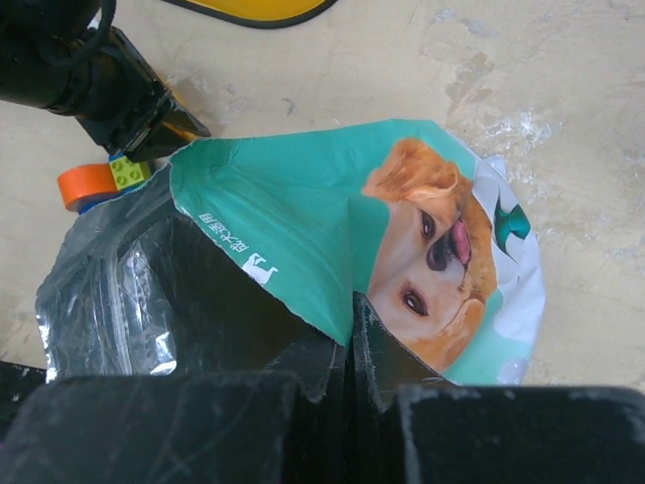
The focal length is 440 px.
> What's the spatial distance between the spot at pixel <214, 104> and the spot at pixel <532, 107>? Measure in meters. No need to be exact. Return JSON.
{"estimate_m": 0.35}
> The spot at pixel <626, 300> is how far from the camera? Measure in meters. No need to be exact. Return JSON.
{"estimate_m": 0.42}
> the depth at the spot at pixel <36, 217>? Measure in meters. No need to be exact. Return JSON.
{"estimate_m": 0.53}
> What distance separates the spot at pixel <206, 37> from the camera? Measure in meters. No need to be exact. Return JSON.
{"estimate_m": 0.51}
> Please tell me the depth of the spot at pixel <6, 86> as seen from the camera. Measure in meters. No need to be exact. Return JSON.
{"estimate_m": 0.29}
